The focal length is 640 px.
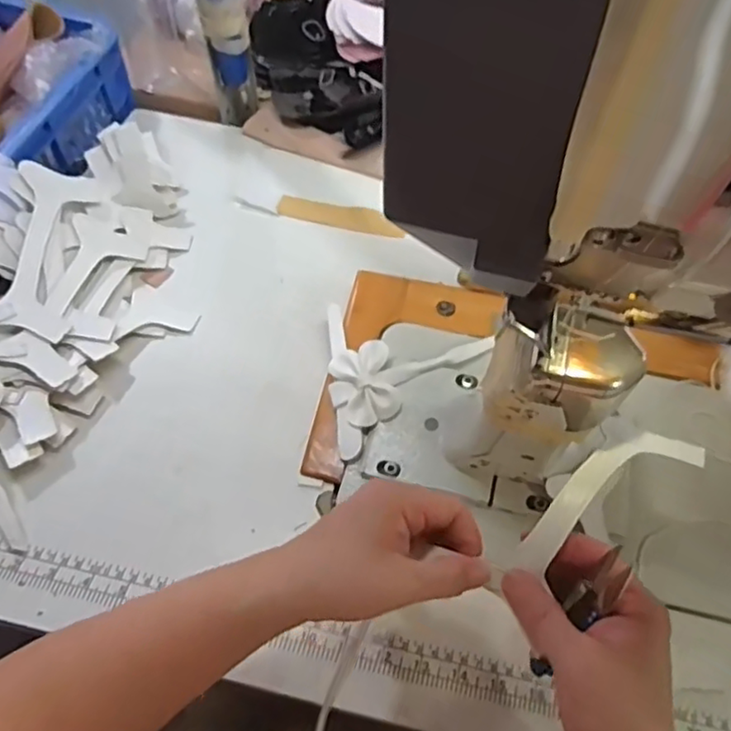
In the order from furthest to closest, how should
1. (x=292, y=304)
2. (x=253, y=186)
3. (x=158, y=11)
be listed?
1. (x=158, y=11)
2. (x=253, y=186)
3. (x=292, y=304)

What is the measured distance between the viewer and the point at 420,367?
1.681 ft

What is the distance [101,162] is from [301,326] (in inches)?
9.94

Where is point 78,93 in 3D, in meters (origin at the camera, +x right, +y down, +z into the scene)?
(-0.289, -0.274, 0.658)

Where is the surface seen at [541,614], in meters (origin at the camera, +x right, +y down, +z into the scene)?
(0.089, 0.125, 0.318)

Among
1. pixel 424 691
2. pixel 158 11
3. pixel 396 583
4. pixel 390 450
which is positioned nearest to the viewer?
pixel 396 583

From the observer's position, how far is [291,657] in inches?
16.53

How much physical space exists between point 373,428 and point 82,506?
0.22m

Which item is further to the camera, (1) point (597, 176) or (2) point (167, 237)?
(2) point (167, 237)

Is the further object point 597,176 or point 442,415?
point 442,415

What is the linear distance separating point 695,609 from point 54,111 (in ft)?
2.32

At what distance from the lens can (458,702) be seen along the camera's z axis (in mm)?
412

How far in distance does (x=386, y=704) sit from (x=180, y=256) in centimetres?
42.2

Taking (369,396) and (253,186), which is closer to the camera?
(369,396)

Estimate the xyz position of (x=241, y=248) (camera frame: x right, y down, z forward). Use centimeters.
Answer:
(-11.8, -11.3, 62.0)

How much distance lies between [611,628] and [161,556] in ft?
0.99

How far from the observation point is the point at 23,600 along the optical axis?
1.439ft

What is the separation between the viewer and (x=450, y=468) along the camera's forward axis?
0.48 m

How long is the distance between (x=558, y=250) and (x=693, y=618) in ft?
1.12

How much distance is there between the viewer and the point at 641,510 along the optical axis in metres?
0.47

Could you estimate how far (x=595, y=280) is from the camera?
0.25 meters

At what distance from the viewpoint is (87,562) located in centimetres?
45.5

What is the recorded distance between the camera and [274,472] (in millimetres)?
493
